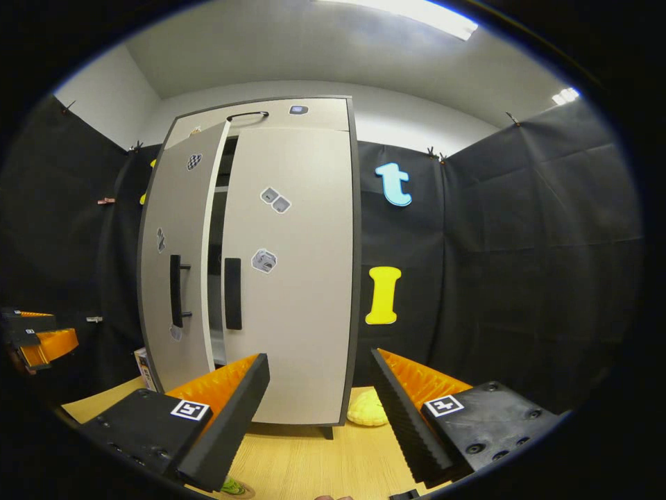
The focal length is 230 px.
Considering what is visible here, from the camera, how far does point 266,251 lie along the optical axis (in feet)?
1.371

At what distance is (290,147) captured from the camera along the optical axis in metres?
0.457

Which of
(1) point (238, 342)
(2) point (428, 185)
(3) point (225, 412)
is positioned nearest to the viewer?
(3) point (225, 412)

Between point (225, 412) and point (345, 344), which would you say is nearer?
point (225, 412)

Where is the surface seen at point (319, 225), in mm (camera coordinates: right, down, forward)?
(-27, -56, 443)

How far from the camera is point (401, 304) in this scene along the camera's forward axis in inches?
45.22

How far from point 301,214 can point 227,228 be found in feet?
0.506

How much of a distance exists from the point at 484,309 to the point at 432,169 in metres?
1.014

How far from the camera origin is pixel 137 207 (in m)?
0.843

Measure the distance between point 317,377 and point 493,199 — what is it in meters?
1.121

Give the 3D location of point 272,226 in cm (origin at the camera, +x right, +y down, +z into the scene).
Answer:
(-11.8, -5.4, 42.8)

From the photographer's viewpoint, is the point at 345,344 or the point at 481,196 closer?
the point at 345,344

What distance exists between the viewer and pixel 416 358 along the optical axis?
1.131m

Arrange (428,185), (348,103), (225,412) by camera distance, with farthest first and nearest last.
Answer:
(428,185) → (348,103) → (225,412)

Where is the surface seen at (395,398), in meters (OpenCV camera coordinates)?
(0.033, 0.082, 0.084)

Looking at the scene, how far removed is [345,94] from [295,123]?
2.033 meters

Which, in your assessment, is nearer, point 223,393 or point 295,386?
point 223,393

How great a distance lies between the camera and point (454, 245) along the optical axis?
114.4cm

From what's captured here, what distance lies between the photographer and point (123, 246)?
773 millimetres

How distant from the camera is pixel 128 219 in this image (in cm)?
81.0

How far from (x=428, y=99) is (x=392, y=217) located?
243.5 centimetres

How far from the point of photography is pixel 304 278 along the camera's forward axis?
42.5 centimetres

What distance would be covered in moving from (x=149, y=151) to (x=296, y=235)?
4.251 feet
